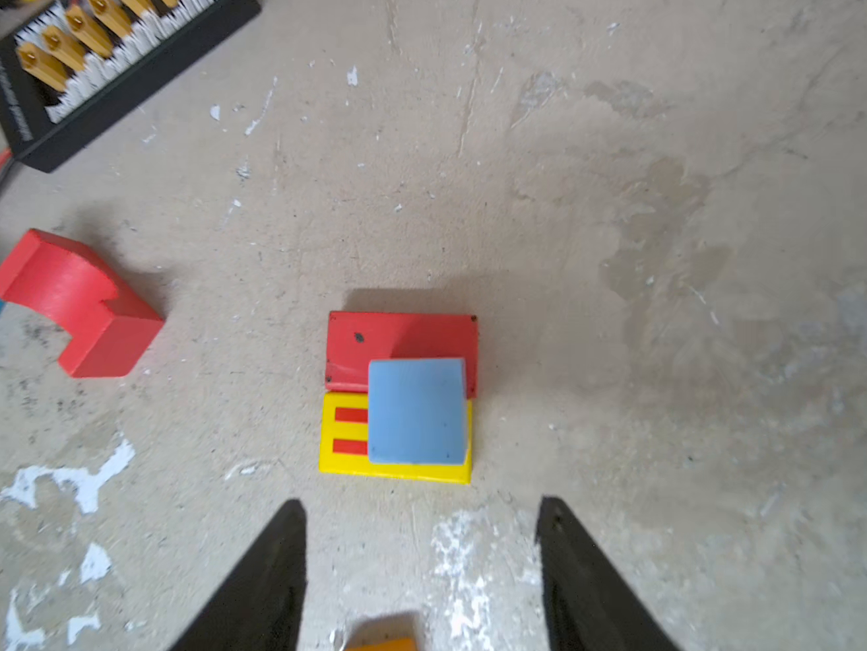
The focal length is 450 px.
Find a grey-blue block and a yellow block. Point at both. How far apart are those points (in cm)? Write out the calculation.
Grey-blue block: pixel (417, 408), depth ≈ 13.9 cm
Yellow block: pixel (334, 463), depth ≈ 17.0 cm
Gap in the image plane ≈ 4.3 cm
Depth gap = 17.0 - 13.9 = 3.1 cm
Total distance = √(gap in the image plane² + depth gap²) = √(4.3² + 3.1²) = 5.3 cm
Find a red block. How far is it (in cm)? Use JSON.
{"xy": [53, 276], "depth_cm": 19.9}
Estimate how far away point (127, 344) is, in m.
0.195
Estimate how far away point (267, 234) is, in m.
0.207
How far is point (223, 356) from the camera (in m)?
0.200
